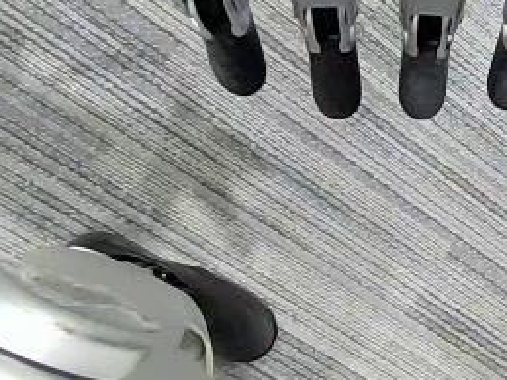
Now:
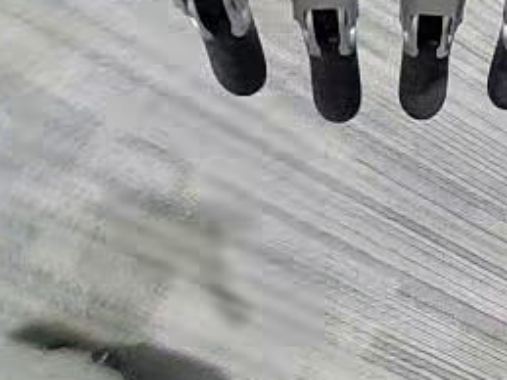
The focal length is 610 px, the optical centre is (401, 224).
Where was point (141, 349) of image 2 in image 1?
[197, 272]
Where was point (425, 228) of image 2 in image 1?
[485, 194]
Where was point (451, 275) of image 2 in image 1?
[503, 245]
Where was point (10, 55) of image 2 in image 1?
out of view
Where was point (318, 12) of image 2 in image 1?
on the gripper
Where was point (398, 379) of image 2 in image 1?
[437, 339]
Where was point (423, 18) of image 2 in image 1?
on the gripper
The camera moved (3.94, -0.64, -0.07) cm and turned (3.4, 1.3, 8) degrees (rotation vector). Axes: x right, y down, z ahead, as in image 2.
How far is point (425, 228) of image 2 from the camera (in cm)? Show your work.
Same point in image 1: (485, 194)
Lens distortion: small
With the camera's turn undone = (485, 194) rotated by (-3.4, -1.3, -8) degrees = (468, 220)
Disparity in x = 468 − 425 = 43 px
Pixels from centre = 468 − 401 = 67 px
Depth = (focal length × move right − pixels from centre × move ahead) ÷ disparity = (610 × 3.94 − 67 × (-0.07)) ÷ 43 = (2403.4 − (-4.69)) ÷ 43 = 2408.09 ÷ 43 = 56.0 cm
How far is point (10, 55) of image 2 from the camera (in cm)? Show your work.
Same point in image 1: out of view, so can't triangulate
Depth ≈ 48.8 cm
